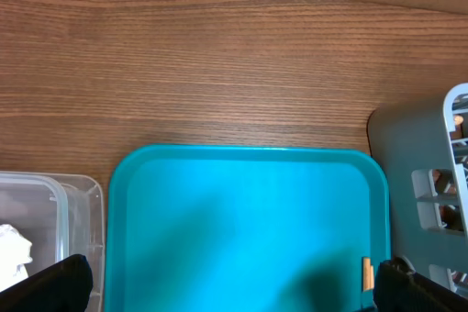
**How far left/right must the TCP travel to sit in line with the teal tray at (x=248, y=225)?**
16 millimeters to the right.

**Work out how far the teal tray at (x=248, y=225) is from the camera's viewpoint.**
About 323 millimeters.

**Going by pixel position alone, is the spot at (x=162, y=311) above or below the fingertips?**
Below.

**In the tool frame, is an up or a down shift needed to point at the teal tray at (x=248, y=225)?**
Down.

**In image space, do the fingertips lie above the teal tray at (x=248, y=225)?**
No.

